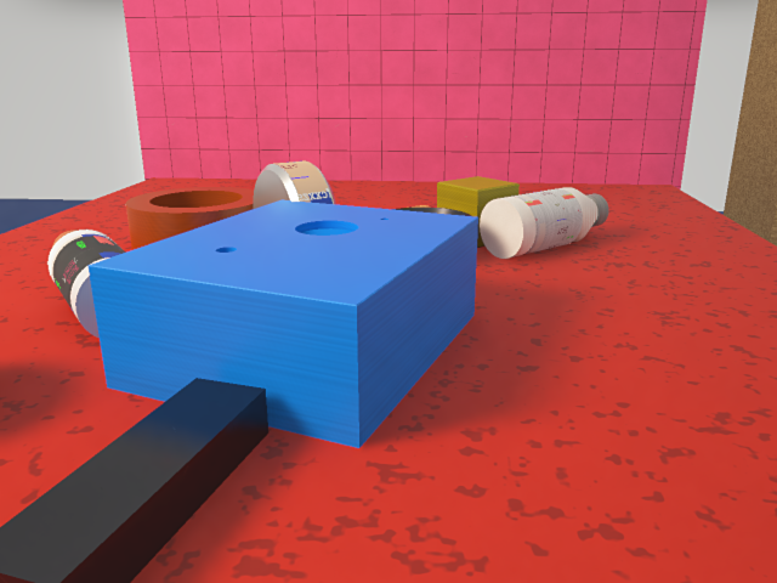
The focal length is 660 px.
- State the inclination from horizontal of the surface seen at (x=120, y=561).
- 90°
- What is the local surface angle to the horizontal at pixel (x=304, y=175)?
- 31°
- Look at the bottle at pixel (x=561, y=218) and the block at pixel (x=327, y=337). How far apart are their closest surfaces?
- 12 cm
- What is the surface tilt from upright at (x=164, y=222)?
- 0°
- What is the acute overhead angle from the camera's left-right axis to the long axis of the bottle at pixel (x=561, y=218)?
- 36°
